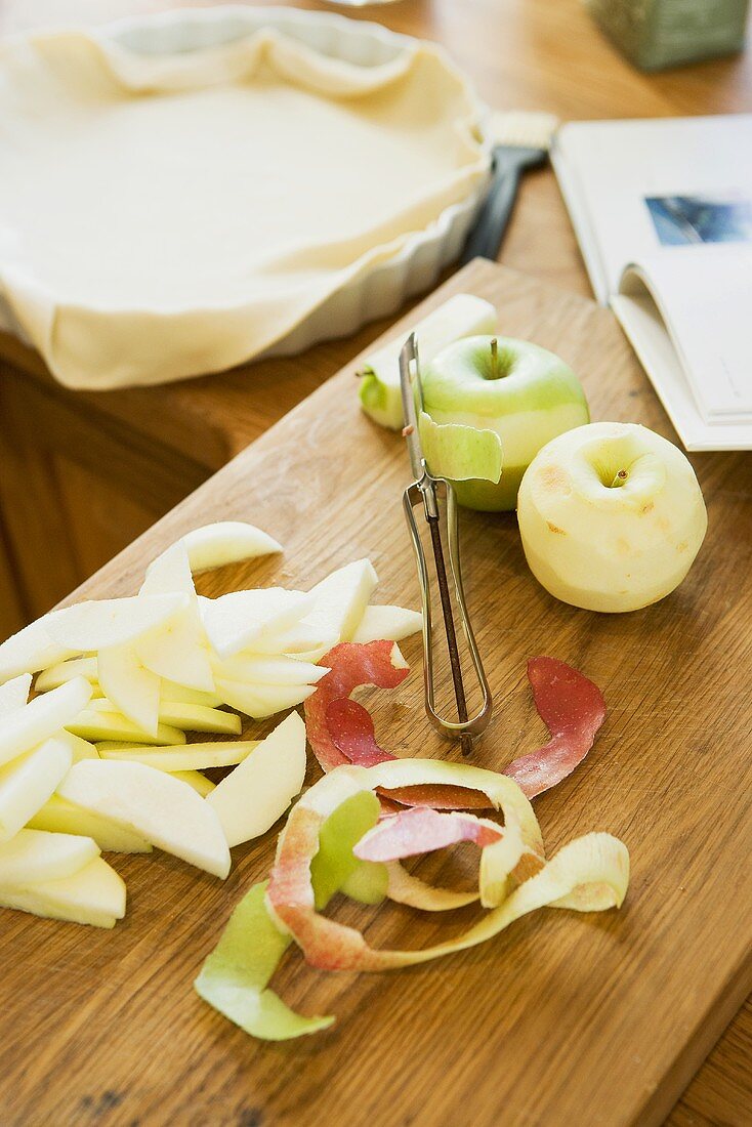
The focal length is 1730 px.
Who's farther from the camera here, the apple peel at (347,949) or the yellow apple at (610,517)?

the yellow apple

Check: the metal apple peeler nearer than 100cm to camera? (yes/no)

yes

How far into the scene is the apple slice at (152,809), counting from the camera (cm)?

about 56.2cm

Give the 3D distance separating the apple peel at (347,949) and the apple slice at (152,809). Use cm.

about 8.1cm

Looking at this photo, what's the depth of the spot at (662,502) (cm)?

about 61.8cm

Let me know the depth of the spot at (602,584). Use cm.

about 62.4cm

